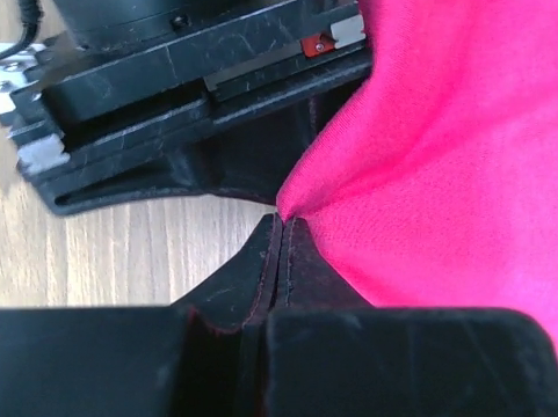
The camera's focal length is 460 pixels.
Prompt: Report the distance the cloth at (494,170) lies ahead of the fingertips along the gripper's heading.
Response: Close to 2.9 cm.

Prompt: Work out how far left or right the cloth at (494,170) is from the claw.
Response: Estimate: 7.9 cm to the right.

